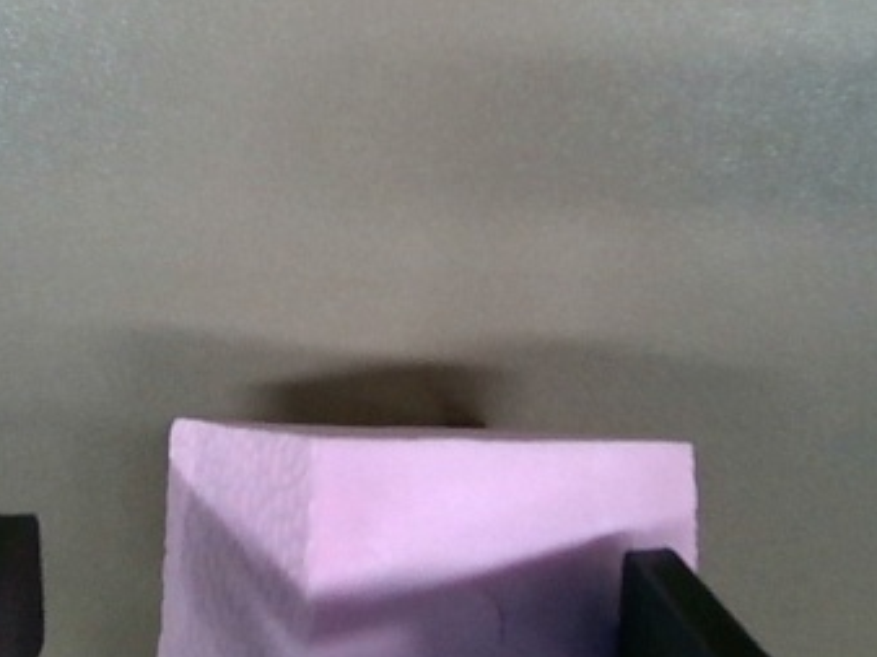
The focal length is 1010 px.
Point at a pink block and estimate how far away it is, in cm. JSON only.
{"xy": [387, 611], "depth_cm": 12.9}
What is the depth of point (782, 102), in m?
0.193
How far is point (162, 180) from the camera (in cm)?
19.2
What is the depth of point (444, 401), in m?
0.198
